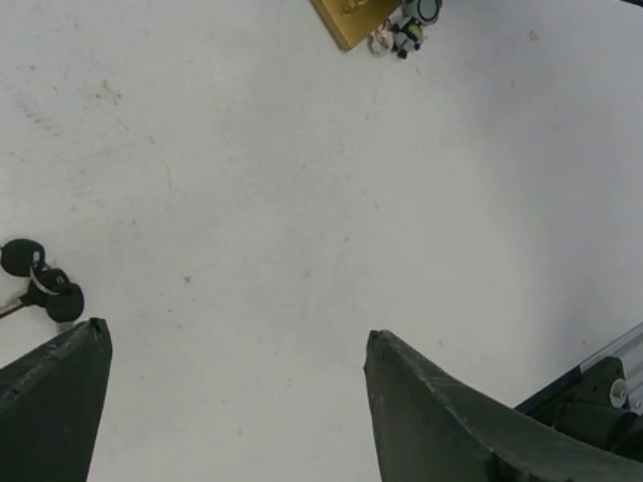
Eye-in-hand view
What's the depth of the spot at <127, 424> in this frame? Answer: 38.7 centimeters
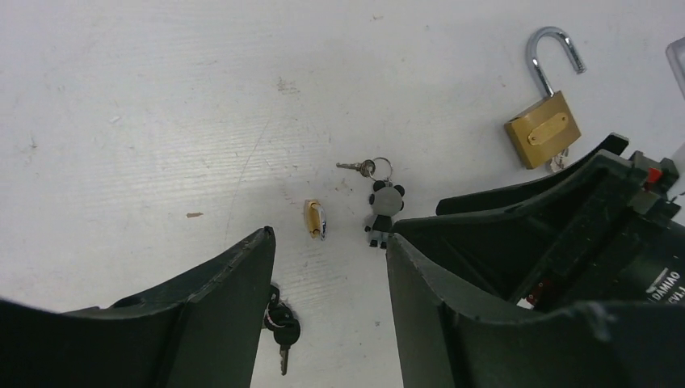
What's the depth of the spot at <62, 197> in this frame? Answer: 26.4 centimeters
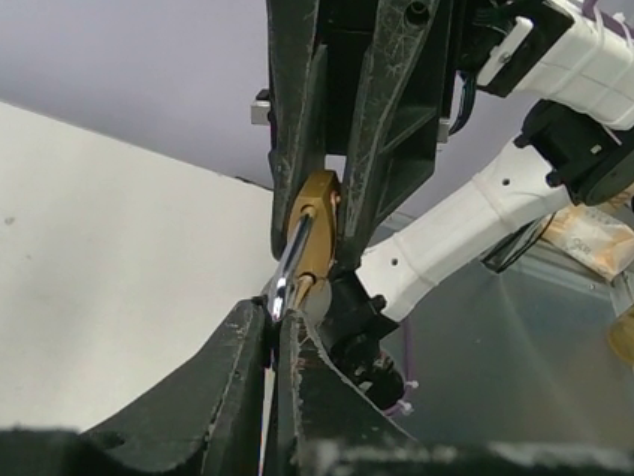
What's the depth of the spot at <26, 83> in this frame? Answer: 83.4 centimeters
